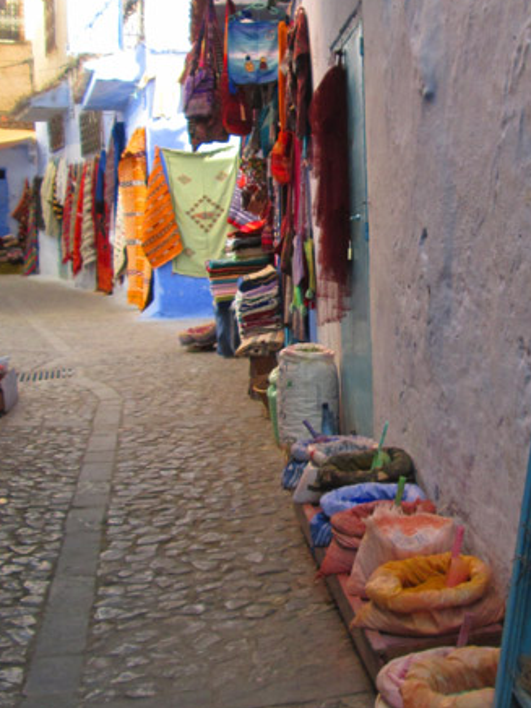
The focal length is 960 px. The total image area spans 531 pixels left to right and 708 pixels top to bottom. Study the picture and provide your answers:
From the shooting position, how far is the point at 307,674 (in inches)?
144

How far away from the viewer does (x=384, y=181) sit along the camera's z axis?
4.93 metres

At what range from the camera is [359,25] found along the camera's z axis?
18.0 ft

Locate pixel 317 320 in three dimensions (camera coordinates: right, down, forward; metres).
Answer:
(0.44, -0.28, 8.02)

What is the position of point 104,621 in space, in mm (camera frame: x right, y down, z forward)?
(-690, 1139, 4249)

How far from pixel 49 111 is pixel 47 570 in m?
19.7

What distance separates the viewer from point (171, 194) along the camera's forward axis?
1423 centimetres

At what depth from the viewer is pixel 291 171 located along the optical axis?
26.6ft

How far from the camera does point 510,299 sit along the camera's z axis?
3.10 m

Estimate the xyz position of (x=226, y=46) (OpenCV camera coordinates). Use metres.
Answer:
(-0.37, -2.91, 8.86)

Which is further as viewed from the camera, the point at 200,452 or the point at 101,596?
the point at 200,452

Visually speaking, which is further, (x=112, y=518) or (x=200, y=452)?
(x=200, y=452)

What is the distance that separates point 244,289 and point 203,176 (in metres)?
4.70

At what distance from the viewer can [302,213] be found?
25.7 ft

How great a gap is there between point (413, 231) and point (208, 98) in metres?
5.80

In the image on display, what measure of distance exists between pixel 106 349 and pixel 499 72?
9952mm

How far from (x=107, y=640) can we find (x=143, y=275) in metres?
12.6

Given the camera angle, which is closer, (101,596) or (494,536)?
(494,536)

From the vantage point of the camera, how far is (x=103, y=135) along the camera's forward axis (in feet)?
64.4

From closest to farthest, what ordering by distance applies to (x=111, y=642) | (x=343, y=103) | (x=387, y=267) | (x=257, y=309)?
(x=111, y=642)
(x=387, y=267)
(x=343, y=103)
(x=257, y=309)

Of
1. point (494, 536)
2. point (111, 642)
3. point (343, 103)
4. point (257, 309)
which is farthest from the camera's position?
point (257, 309)

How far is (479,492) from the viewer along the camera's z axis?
3573mm

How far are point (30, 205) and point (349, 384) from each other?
915 inches
